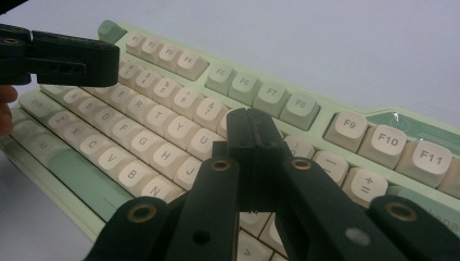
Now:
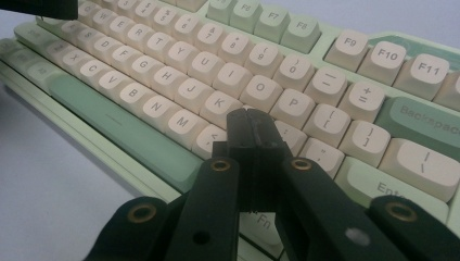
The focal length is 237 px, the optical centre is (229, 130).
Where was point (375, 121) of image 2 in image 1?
hidden
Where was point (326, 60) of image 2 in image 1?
[325, 138]
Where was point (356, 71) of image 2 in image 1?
[356, 152]
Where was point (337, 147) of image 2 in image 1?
hidden
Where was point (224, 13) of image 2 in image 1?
[222, 85]
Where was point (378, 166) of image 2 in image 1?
out of view
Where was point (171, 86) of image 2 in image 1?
[171, 168]
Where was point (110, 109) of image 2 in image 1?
[109, 192]
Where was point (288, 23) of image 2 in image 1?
[286, 100]
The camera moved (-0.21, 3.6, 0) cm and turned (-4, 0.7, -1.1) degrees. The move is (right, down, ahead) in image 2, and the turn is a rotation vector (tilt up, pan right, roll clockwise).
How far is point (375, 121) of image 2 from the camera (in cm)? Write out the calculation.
Match in image 1: hidden, so can't triangulate
Depth: about 11.3 cm
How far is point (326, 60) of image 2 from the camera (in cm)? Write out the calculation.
Match in image 1: (325, 138)
Lens distortion: small
Corrected for the turn = (325, 138) rotated by (4, -0.7, 1.1) degrees = (322, 123)
Parallax in y = 123 - 60 = 63 px
Pixels from centre = 123 - 130 = -7 px
Depth = (focal length * move down - pixels from centre * move ahead) / parallax = (237 * 3.6 - (-7) * 0) / 63 = (853.2 - 0) / 63 = 853.2 / 63 = 13.5 cm
